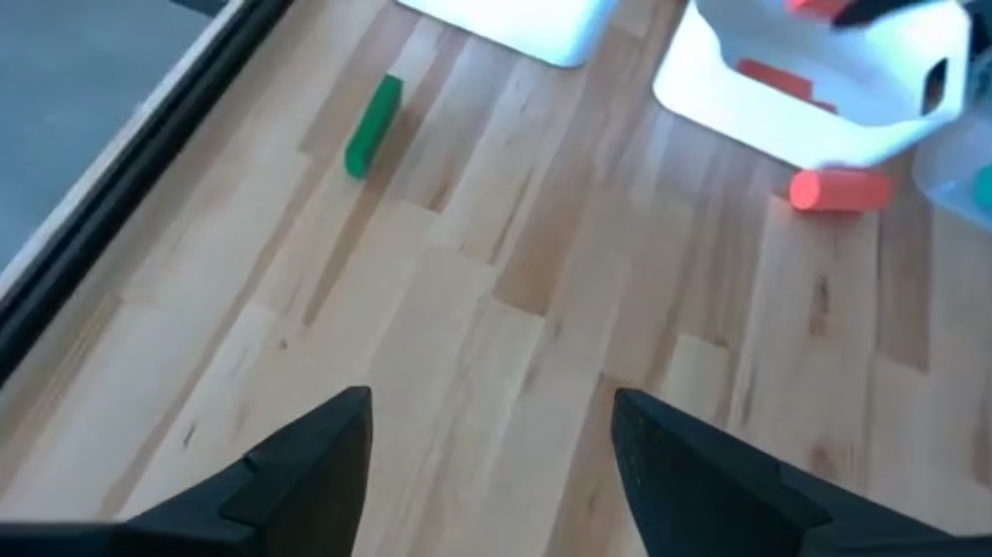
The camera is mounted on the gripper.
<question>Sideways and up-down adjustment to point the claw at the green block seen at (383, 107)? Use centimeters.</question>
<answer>Correction is 5.9 cm to the left and 6.0 cm up.</answer>
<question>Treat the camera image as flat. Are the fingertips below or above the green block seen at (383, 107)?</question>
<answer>The fingertips appear below the green block seen at (383, 107) in the camera image.</answer>
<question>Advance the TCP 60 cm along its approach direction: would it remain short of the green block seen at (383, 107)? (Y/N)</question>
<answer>N</answer>
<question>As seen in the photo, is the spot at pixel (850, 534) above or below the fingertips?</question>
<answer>The spot at pixel (850, 534) appears below the fingertips in the photo.</answer>
